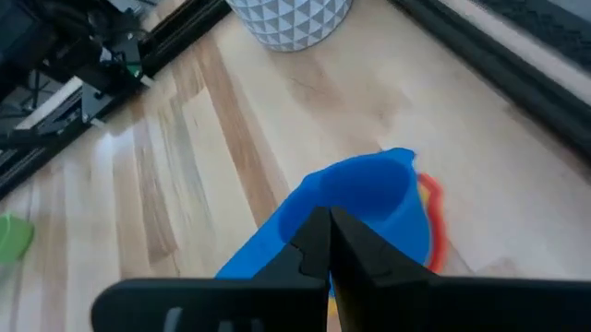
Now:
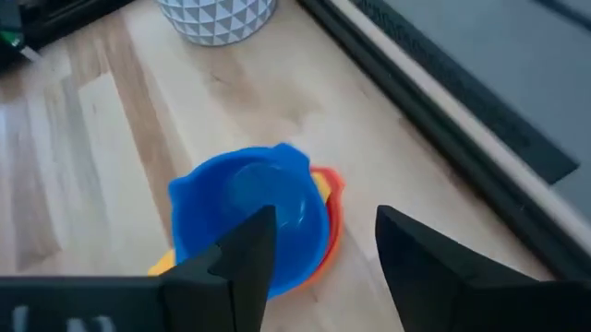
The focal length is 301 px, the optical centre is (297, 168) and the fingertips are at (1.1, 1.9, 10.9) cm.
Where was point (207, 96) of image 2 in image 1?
[291, 101]
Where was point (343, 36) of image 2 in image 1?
[429, 19]
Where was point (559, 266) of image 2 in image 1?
out of view
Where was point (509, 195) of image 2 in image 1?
out of view
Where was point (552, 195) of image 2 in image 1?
out of view
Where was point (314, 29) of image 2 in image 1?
[398, 17]
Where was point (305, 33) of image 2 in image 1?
[387, 24]
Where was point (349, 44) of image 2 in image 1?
[437, 27]
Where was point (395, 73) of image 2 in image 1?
[495, 49]
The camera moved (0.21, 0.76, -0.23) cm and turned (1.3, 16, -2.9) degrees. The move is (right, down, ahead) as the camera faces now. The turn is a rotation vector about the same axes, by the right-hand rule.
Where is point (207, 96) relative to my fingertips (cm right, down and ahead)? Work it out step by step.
In image 1: (291, 101)
Lens distortion: small
Corrected for the turn = (291, 101) rotated by (-1.3, -16, 2.9) degrees = (208, 103)
Shift in y = 103 − 96 = 7 px, too small to triangulate
Estimated depth ≈ 30.6 cm
Right of the camera ≈ -9.3 cm
Down from the camera ≈ -7.4 cm
Offset = (right, down, depth) − fingertips = (-9.3, -7.4, 30.6) − (1.1, 1.9, 10.9) = (-10.4, -9.3, 19.7) cm
Between the fingers? no
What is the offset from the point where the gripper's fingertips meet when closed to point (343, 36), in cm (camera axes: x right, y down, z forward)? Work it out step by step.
In image 1: (429, 19)
Lens distortion: small
Corrected for the turn = (429, 19) rotated by (-1.3, -16, 2.9) degrees = (343, 43)
Shift in y = 43 − 36 = 7 px, too small to triangulate
Estimated depth ≈ 29.1 cm
Right of the camera = (x − centre x) × depth / focal length = (343 − 297) × 29.1 / 301 = 4.4 cm
Down from the camera = (y − centre y) × depth / focal length = (36 − 168) × 29.1 / 301 = -12.8 cm
Offset = (right, down, depth) − fingertips = (4.4, -12.8, 29.1) − (1.1, 1.9, 10.9) = (3.3, -14.7, 18.2) cm
Between the fingers? no
